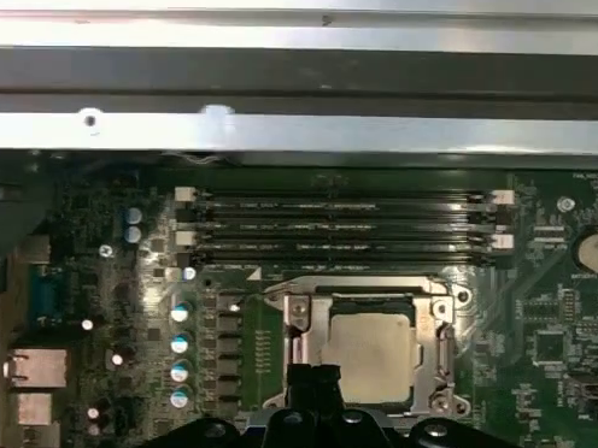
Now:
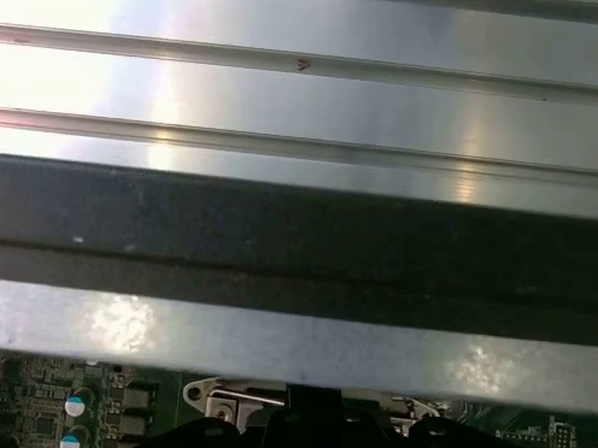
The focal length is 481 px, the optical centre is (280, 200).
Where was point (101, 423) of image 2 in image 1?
[200, 327]
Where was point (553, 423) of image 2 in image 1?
[561, 290]
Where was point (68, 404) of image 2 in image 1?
[173, 312]
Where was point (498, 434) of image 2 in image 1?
[518, 302]
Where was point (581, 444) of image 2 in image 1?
[584, 304]
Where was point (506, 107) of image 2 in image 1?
[503, 40]
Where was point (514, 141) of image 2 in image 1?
hidden
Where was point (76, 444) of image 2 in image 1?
[185, 343]
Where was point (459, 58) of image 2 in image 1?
[460, 1]
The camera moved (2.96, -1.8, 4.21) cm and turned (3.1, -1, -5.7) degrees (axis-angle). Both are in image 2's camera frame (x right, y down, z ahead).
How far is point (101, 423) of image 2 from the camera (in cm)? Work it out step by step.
In image 1: (200, 327)
Lens distortion: small
With the camera's turn undone = (200, 327) rotated by (-3.1, 1, 5.7) degrees = (194, 346)
Shift in x = 194 - 101 = 93 px
Pixels from centre = 194 - 280 = -86 px
Depth = (focal length * move right - pixels from centre * move ahead) / shift = (481 * 2.96 - (-86) * 4.21) / 93 = (1423.76 - (-362.06)) / 93 = 1785.82 / 93 = 19.2 cm
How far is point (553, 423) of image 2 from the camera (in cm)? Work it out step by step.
In image 1: (561, 290)
Lens distortion: small
With the camera's turn undone = (561, 290) rotated by (-3.1, 1, 5.7) degrees = (564, 347)
Shift in y = 347 - 423 = -76 px
Pixels from centre = 347 - 200 = 147 px
Depth = (focal length * move down - pixels from centre * move ahead) / shift = (481 * (-1.8) - 147 * 4.21) / (-76) = (-865.8 - 618.87) / (-76) = -1484.67 / (-76) = 19.5 cm
